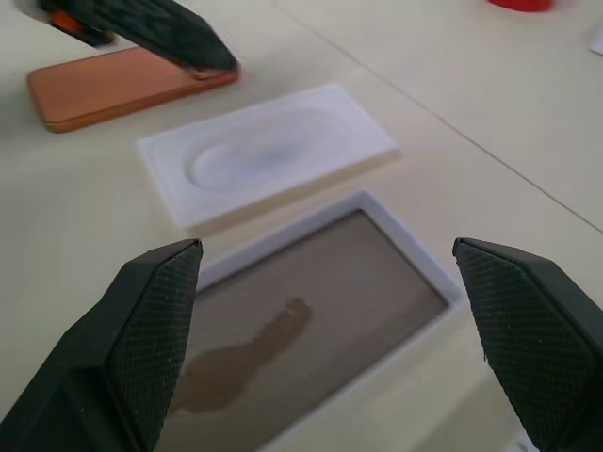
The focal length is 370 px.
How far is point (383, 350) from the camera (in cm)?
18.8
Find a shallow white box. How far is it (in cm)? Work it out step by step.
Location: (212, 167)
Edges: (157, 186), (368, 115)
Size in pixels = √((368 − 157)² + (186 − 115)²) = 223 px
Real size ≈ 17.4 cm
Distance from the camera = focal length × real size ÷ size in pixels = 370 × 17.4 ÷ 223 = 28.9 cm
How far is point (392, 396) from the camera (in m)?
0.173
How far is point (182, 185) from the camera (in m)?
0.247
